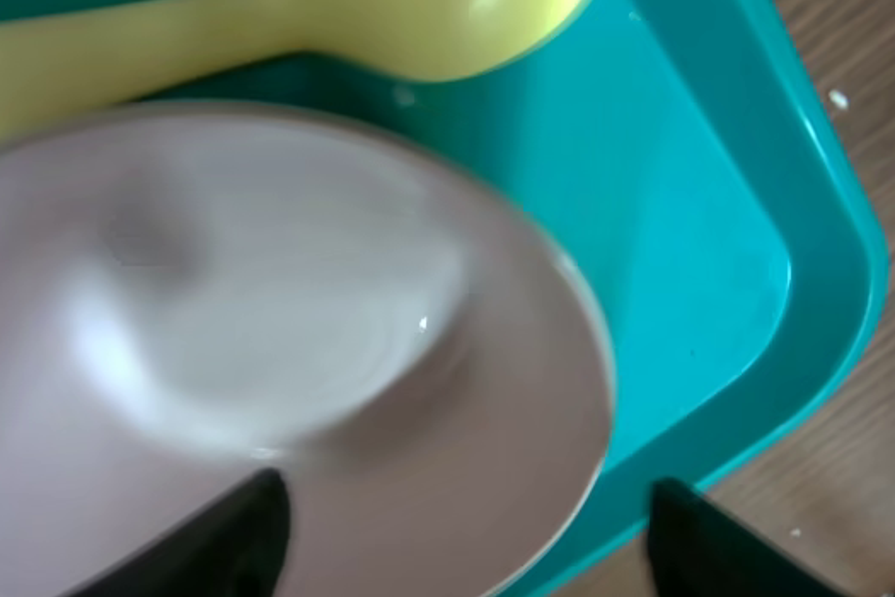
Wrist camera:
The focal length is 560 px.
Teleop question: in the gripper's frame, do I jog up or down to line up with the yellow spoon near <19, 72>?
up
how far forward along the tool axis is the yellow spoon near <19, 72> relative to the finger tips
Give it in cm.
2.8 centimetres
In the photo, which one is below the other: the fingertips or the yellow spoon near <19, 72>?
the fingertips
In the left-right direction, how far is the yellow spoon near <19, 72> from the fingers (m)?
0.074 metres to the left
